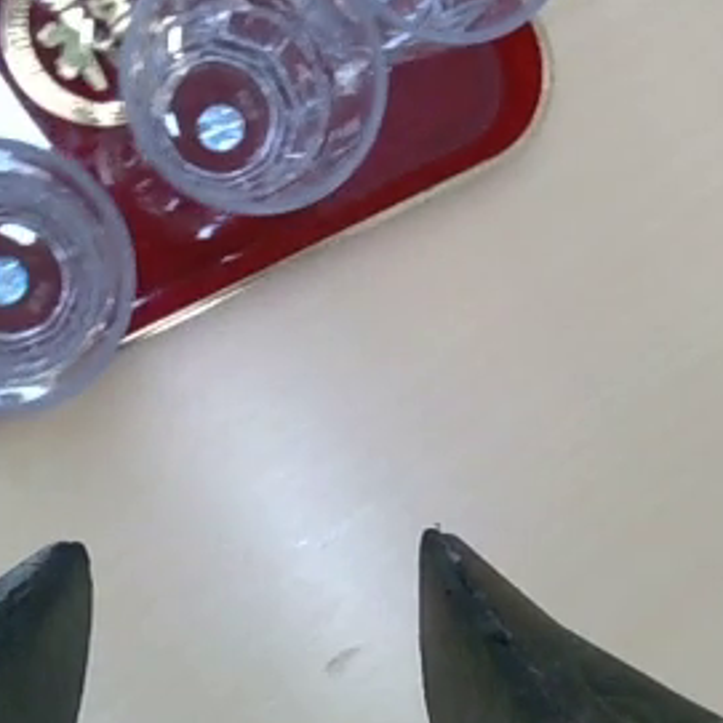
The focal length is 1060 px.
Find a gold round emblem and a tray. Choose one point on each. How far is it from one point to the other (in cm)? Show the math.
Gold round emblem: pixel (68, 1), depth ≈ 29.3 cm
Tray: pixel (473, 102), depth ≈ 31.8 cm
Offset across the image ≈ 11.9 cm
Depth offset = 31.8 − 29.3 = 2.5 cm
Straight-line distance = √(offset across the image² + depth offset²) = √(11.9² + 2.5²) = 12.2 cm
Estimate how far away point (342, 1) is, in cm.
29.6
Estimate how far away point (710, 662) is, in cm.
37.5
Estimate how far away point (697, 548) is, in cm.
36.7
